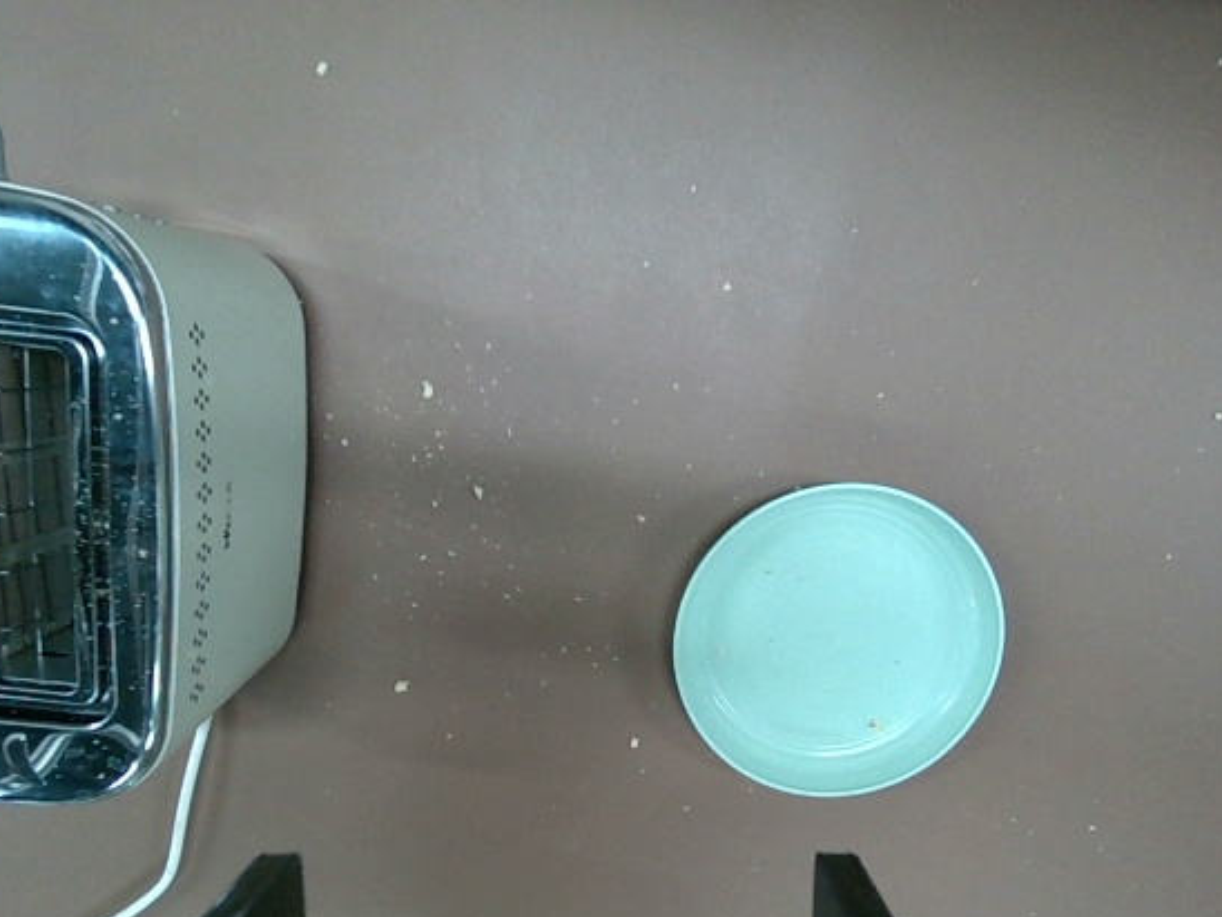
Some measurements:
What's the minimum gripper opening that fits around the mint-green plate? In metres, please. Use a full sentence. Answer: The span of the mint-green plate from edge to edge is 0.198m.
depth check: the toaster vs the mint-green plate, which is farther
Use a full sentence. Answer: Checking the toaster against the mint-green plate, the farther from the camera turns out to be the mint-green plate.
